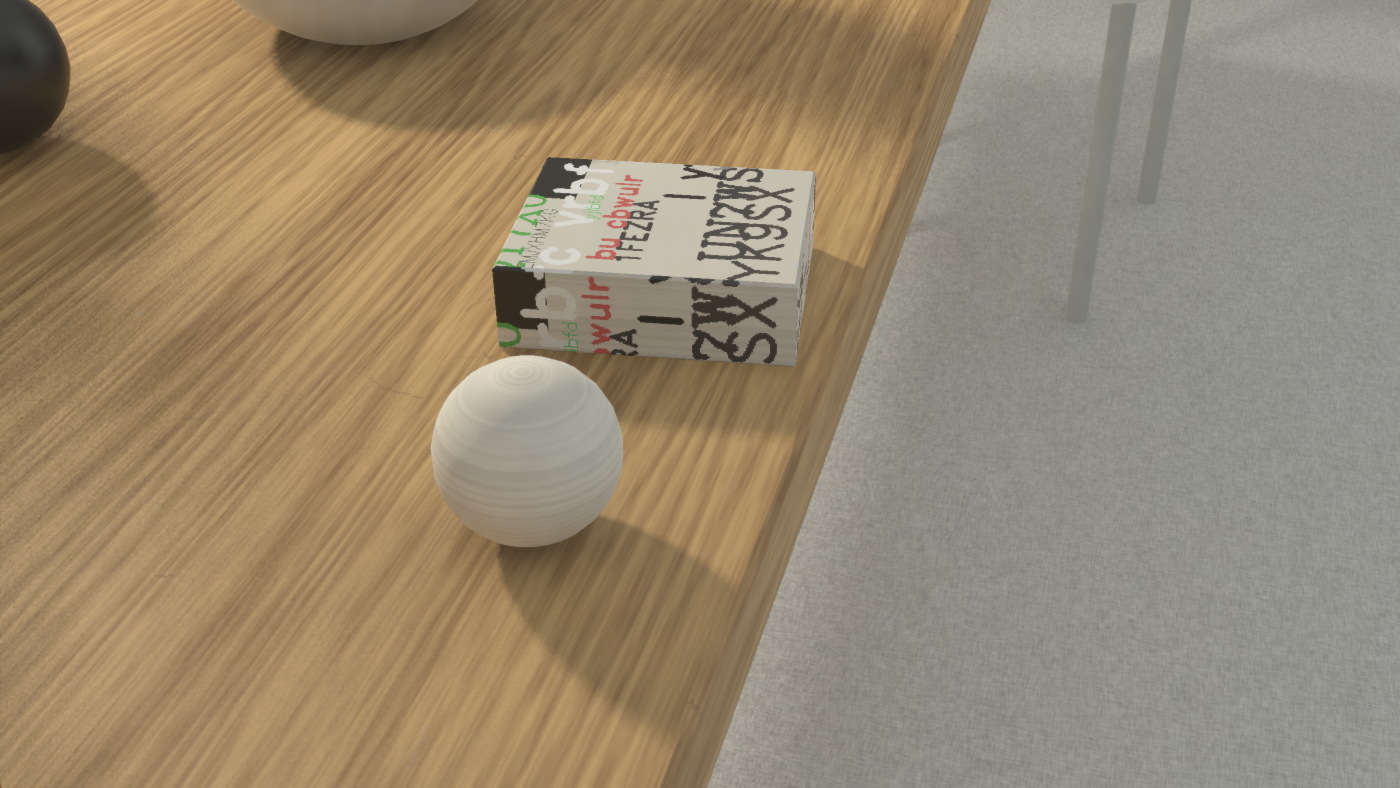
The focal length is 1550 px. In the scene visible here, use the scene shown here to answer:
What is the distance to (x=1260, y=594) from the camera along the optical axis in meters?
1.595

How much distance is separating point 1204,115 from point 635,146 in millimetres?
2256

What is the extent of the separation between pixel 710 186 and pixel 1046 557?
127.2 cm

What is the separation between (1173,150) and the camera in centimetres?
247.1

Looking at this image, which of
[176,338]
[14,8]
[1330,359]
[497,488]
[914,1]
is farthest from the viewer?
[1330,359]

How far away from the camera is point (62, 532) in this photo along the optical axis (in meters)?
0.359

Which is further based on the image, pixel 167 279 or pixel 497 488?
pixel 167 279

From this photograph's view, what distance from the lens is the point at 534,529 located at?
0.335m

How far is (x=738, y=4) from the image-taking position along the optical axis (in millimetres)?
644

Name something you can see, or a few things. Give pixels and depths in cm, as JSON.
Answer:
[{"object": "box", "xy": [659, 262], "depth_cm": 41.1}]

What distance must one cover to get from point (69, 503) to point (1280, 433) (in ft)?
5.519

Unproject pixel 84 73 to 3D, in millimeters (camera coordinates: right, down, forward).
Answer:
(-232, -121, 586)

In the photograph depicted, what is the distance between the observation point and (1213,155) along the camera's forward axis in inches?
96.65

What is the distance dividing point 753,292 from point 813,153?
136mm

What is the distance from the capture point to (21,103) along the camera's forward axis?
50.2 centimetres

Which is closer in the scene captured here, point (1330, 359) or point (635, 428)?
point (635, 428)

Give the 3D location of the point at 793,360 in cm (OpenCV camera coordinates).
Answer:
(2.5, -0.9, 41.4)

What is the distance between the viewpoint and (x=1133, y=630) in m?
1.551
